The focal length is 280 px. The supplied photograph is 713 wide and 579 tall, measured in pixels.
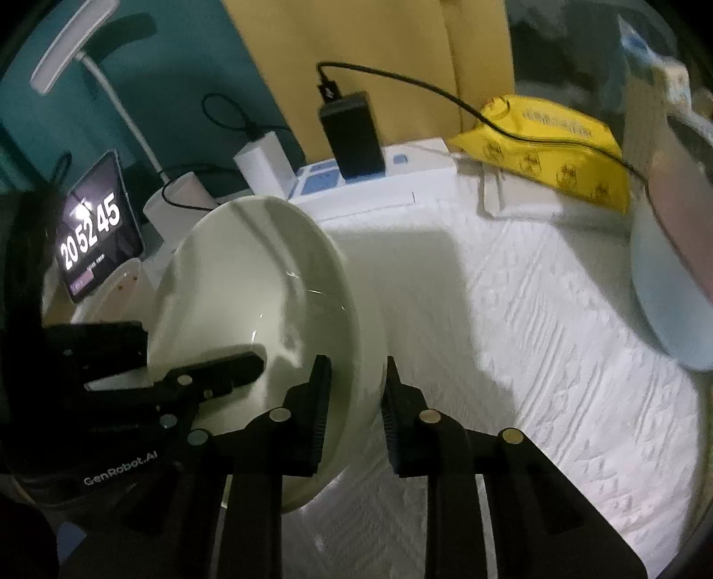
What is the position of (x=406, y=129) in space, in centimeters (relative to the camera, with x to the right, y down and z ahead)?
(5.1, -15.4, 22.5)

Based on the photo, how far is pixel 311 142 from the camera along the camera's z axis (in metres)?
0.246

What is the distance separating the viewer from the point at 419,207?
209 mm

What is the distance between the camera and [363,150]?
0.631 ft

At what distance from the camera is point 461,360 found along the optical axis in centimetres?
13.0

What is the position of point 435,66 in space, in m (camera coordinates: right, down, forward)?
(0.068, -0.185, 0.162)

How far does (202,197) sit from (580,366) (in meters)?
0.367

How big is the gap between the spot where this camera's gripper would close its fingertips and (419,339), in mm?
39

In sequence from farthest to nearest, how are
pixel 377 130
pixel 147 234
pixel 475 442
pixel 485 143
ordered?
pixel 147 234, pixel 377 130, pixel 485 143, pixel 475 442

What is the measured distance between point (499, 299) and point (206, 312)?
0.543ft

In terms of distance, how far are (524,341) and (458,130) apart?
205mm

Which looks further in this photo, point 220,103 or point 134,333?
point 220,103

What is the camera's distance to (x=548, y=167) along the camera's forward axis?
0.140 m

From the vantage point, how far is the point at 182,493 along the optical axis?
0.133 ft

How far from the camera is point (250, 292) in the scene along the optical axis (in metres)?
0.142

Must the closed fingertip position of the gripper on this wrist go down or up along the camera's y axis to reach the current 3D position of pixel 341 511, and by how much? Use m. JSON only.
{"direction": "down", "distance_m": 0.069}

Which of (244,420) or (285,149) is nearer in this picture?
(244,420)

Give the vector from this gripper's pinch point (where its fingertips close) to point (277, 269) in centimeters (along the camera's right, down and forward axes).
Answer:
(-4.0, -4.8, 0.8)

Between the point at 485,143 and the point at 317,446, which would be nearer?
the point at 317,446

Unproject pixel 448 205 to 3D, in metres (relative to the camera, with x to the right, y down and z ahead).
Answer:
(0.076, -0.068, 0.201)

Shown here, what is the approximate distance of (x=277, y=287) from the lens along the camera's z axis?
0.465ft

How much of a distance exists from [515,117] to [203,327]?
252 millimetres

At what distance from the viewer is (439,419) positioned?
2.76 inches

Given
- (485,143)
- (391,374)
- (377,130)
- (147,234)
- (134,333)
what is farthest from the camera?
(147,234)

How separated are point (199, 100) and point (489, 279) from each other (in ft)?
1.081

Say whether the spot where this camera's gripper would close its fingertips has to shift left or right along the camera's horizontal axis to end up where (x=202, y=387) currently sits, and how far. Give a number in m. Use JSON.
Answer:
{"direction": "left", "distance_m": 0.068}

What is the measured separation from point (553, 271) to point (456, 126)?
0.165 m
